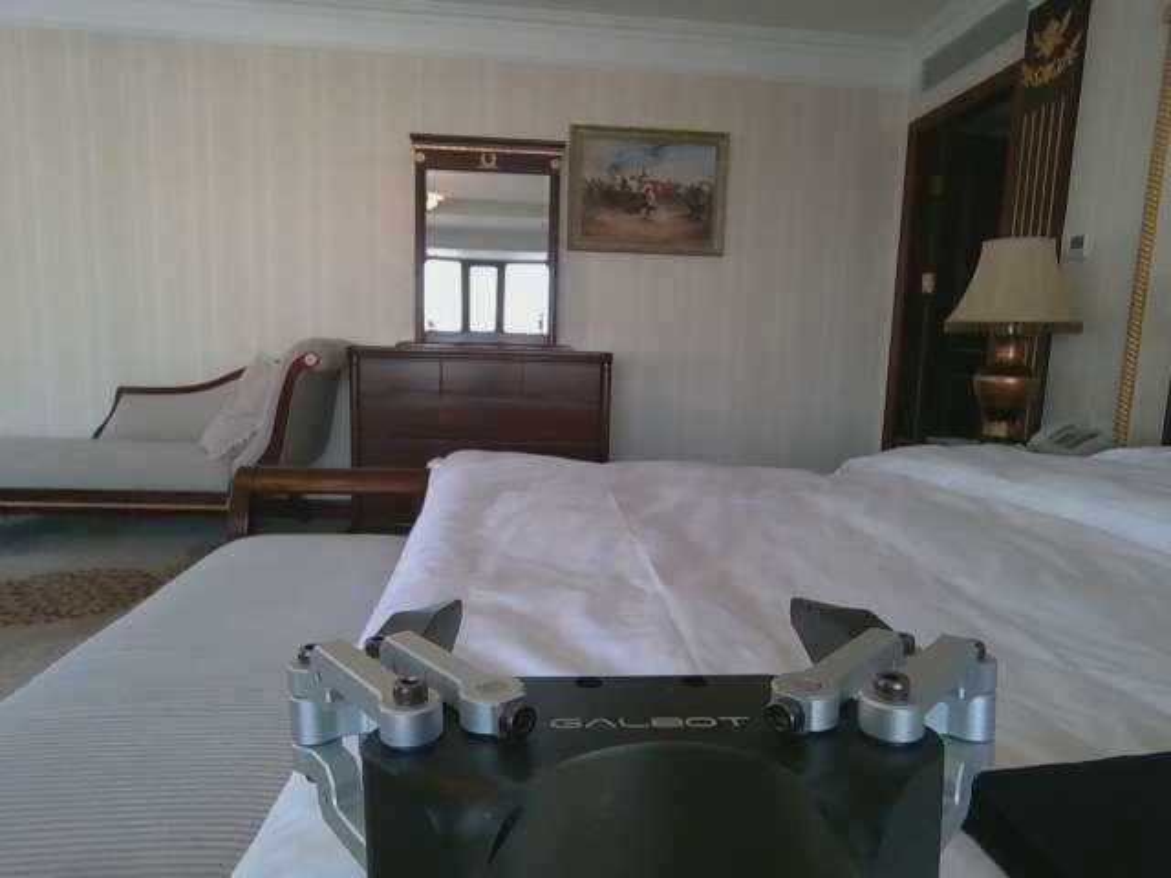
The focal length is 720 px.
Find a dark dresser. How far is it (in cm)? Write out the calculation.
Pixel: (425, 401)
Edge pixels: (352, 406), (608, 406)
Apparent span = 608 - 352 = 256 px
Real span ≈ 112.3 cm
Distance from the camera = focal length × real span / apparent span = 720 × 112.3 / 256 = 315.8 cm
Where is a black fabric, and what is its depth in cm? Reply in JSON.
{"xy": [1080, 818], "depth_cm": 41.4}
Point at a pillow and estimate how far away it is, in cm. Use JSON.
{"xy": [238, 421], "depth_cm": 306.0}
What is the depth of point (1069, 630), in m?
0.766
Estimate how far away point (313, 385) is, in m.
3.048
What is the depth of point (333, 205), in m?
3.469
